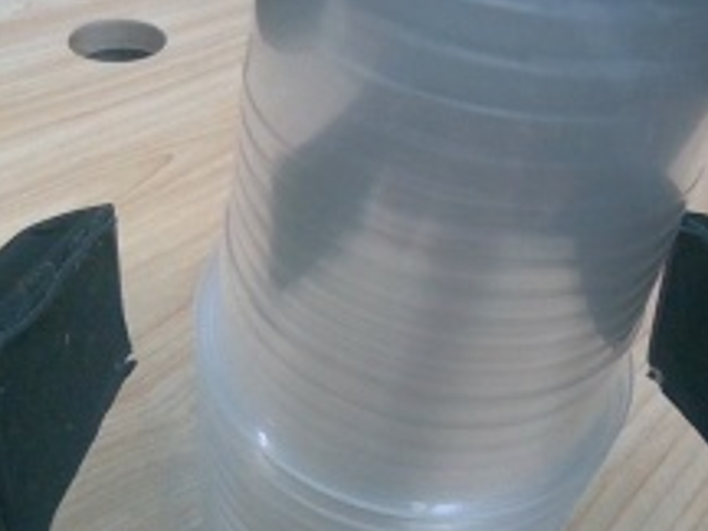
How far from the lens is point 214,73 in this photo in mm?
350

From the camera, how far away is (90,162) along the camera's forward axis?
28.6 cm

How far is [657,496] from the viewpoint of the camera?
0.205 m

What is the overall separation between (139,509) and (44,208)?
13.1 centimetres

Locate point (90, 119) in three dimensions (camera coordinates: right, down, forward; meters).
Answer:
(-0.117, -0.065, 0.308)

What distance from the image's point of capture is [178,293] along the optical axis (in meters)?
0.239

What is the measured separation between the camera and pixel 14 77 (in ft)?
1.070

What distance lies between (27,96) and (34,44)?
54 mm

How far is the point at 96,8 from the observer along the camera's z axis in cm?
38.9

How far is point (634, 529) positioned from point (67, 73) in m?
0.303

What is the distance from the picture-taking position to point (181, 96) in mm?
331

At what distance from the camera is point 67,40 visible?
358 mm

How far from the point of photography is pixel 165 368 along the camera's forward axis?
0.216 m

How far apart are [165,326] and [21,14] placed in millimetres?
244

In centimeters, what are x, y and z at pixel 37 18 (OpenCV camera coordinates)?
(-17.2, -13.4, 37.2)

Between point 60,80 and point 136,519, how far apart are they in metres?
0.229

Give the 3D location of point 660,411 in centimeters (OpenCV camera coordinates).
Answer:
(9.5, 4.5, 22.8)
